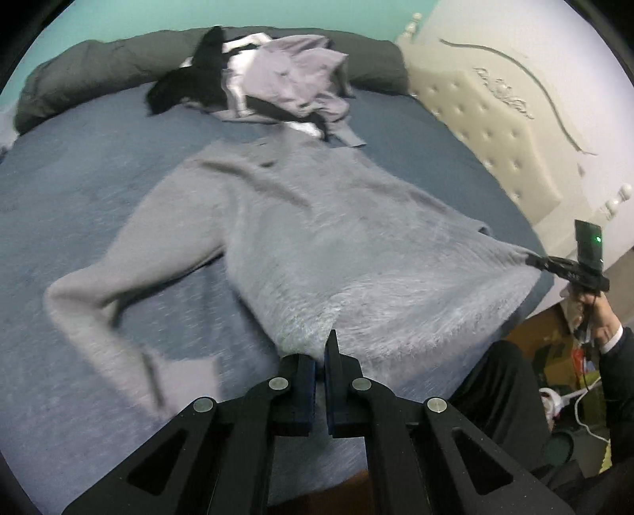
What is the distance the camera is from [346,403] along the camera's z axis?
71mm

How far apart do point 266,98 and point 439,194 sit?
53.1cm

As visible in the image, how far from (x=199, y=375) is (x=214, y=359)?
27 mm

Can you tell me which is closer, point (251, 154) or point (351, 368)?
point (351, 368)

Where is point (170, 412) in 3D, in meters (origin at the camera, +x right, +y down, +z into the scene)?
(-0.162, 0.156, 0.200)

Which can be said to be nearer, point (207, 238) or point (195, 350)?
point (195, 350)

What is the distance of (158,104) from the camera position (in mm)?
412

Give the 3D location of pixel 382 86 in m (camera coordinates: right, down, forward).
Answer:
(0.312, -0.886, 0.895)

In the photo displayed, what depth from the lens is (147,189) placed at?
0.328 meters

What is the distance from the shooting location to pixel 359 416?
0.215ft

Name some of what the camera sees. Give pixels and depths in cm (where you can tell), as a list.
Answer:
- bed (79, 178)
- grey sweatshirt (317, 238)
- tufted cream headboard (495, 131): 73.8 cm

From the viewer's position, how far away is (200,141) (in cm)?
41.9

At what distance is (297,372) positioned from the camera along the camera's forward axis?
8.8 cm

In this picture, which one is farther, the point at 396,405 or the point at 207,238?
the point at 207,238

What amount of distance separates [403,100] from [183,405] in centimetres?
138.6

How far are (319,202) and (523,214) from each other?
972 mm

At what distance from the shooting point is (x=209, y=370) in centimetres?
24.3

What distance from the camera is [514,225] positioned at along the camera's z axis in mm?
681
